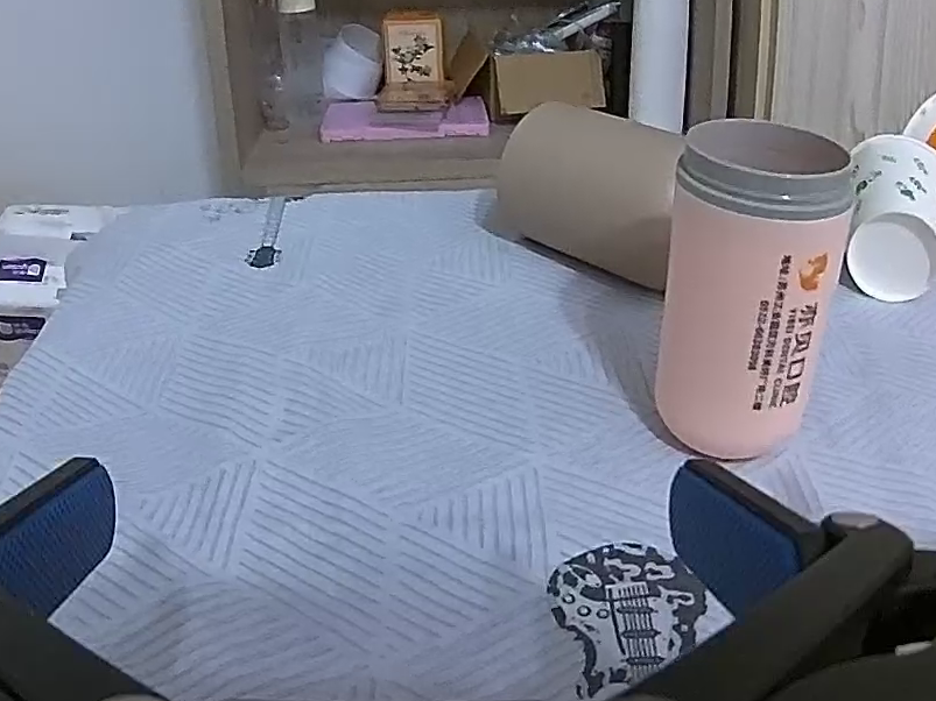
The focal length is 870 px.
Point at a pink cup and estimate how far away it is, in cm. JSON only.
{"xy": [746, 291], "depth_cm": 26.0}
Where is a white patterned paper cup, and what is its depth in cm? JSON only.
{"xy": [898, 227], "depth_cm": 37.7}
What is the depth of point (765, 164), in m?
0.29
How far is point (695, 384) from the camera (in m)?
0.29
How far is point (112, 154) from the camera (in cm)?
119.0
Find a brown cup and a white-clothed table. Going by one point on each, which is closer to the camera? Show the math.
Brown cup: at (589, 210), depth ≈ 41.1 cm
White-clothed table: at (373, 384), depth ≈ 36.0 cm
Depths: 36.0 < 41.1
Closer to the camera: white-clothed table
